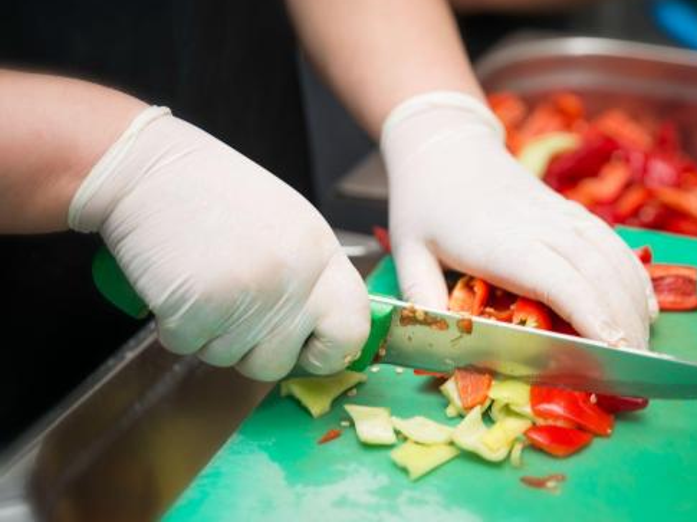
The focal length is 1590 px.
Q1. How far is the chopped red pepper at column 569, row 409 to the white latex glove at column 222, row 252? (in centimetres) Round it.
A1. It comes to 18 centimetres.

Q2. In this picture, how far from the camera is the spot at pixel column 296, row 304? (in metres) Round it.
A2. Roughly 0.73 metres.

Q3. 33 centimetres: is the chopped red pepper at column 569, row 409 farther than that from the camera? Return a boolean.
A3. True

